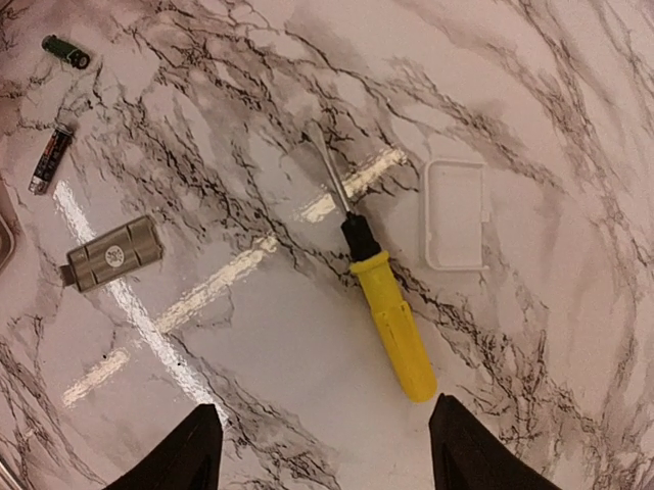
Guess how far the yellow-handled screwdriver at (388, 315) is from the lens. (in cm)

15.6

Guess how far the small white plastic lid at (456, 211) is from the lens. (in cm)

17.3

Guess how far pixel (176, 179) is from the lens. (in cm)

16.4

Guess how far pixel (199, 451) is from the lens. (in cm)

7.5

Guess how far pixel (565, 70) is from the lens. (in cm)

18.0

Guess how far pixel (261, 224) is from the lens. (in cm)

16.7

